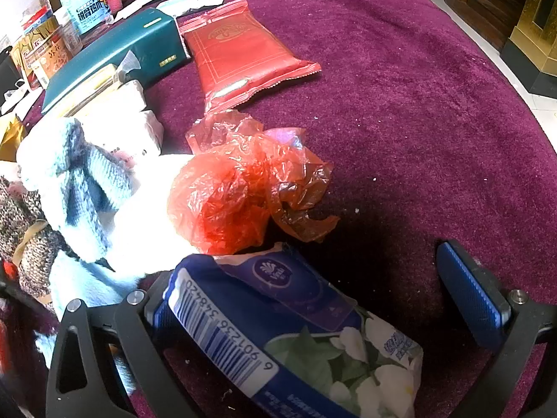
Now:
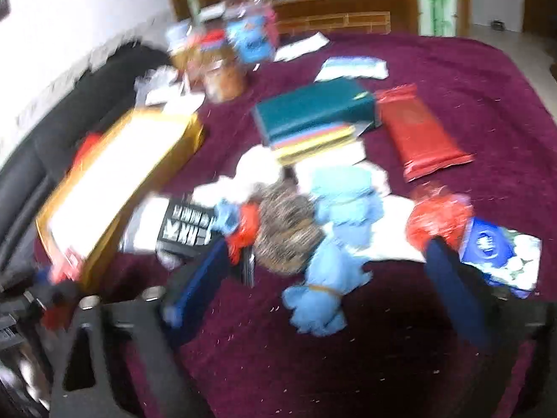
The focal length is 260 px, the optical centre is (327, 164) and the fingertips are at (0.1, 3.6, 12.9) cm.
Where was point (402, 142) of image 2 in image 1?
[202, 68]
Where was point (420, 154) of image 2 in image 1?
[225, 77]
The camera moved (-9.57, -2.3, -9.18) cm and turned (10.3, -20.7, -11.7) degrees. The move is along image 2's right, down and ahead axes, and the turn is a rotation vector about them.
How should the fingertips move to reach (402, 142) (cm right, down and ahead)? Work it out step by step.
Match in image 1: (202, 68)
Lens distortion: too large to triangulate
Depth by eye: about 28.7 cm
Right of the camera: about 8.5 cm
Down from the camera: about -2.6 cm
Offset = (right, down, depth) - fingertips = (8.5, -2.6, 28.7) - (0.1, 3.6, 12.9) = (8.4, -6.2, 15.8) cm
Between the fingers? no
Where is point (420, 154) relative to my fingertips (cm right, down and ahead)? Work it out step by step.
Match in image 1: (225, 77)
Lens distortion: too large to triangulate
Depth by eye: about 26.8 cm
Right of the camera: about 10.0 cm
Down from the camera: about -1.2 cm
Offset = (right, down, depth) - fingertips = (10.0, -1.2, 26.8) - (0.1, 3.6, 12.9) = (9.9, -4.8, 13.9) cm
Between the fingers? no
